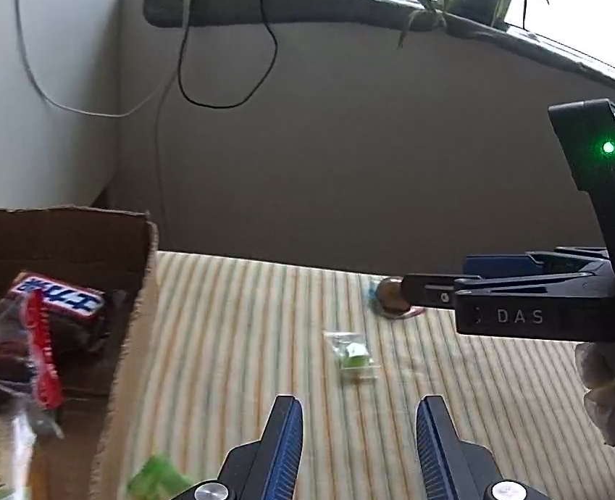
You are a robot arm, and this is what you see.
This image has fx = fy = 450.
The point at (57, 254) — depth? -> 26.4 centimeters
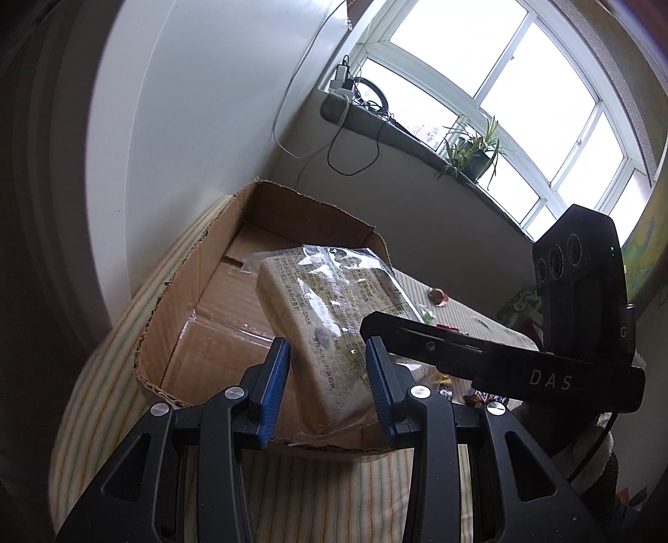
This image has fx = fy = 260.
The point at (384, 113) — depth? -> 109.2 centimeters
